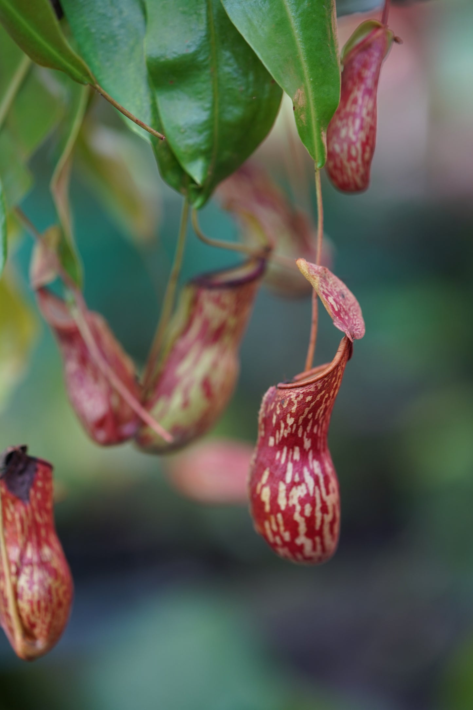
When the point at (128, 50) and the plant stem seen at (91, 339) are compared by distance to the camera, the closer is the point at (128, 50).
The estimated depth of the red mottled pitcher seen at (304, 442) from the camera is 25.2 cm.
The range from the camera to the pitcher mouth opening seen at (232, 275) is 37.3 cm.
The straight-line distance between the plant stem seen at (91, 339) and the pitcher mouth opening seen at (232, 275) is 8.9 cm.
The camera's distance to the pitcher tendril seen at (318, 260) comes out to 23.5 cm.
Measured from the camera, the point at (356, 146) is 25.4 cm away.
As the crow flies, the red mottled pitcher seen at (304, 442) to the pitcher tendril seen at (318, 260) is 5.8 cm.
